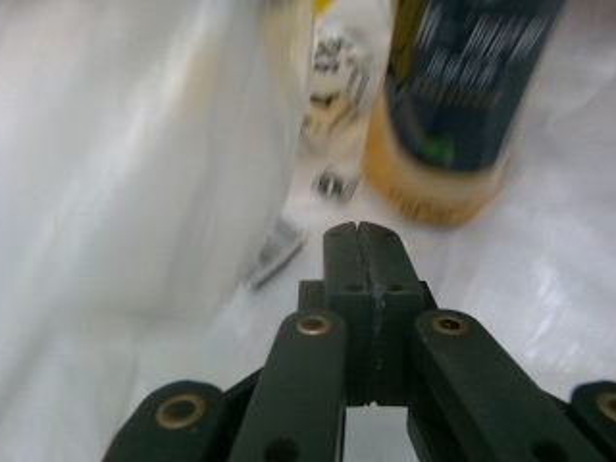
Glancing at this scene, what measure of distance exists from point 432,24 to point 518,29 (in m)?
0.024

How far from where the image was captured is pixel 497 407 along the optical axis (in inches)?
2.06

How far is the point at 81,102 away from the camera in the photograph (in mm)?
227

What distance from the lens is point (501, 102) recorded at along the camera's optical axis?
0.133m

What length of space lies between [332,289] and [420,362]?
2.2 centimetres

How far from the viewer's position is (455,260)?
171 mm

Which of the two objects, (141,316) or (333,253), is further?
(141,316)

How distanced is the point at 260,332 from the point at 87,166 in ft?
0.391

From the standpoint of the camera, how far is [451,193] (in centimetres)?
16.2

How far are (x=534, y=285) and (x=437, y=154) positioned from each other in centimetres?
6.8

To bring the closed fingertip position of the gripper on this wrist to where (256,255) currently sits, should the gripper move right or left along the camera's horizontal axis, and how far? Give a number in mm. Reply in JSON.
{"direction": "left", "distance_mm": 34}

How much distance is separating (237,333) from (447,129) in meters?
0.104

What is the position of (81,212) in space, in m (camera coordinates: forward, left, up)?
(0.184, 0.098, 0.008)

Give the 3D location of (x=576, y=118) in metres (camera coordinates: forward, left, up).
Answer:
(0.231, -0.152, 0.064)

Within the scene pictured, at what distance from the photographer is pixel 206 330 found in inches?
6.12

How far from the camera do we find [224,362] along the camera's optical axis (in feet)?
0.483

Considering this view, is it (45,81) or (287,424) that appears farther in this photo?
(45,81)

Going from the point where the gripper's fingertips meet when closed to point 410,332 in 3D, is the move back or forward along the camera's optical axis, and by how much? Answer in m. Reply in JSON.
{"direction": "back", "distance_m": 0.038}

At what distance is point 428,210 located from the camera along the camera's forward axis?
171 millimetres

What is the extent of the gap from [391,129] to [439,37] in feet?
0.133

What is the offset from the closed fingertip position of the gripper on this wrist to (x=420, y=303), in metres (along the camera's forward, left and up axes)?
(-0.034, -0.009, -0.006)

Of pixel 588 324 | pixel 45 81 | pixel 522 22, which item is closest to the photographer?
pixel 522 22

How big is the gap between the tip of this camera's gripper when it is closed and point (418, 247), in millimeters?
71

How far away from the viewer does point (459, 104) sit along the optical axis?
5.26 inches

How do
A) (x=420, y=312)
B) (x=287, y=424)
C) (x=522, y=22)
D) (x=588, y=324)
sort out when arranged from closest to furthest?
(x=287, y=424) → (x=420, y=312) → (x=522, y=22) → (x=588, y=324)

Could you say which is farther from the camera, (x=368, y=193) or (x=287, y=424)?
(x=368, y=193)

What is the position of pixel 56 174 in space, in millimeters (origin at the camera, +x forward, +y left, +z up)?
(200, 119, 27)
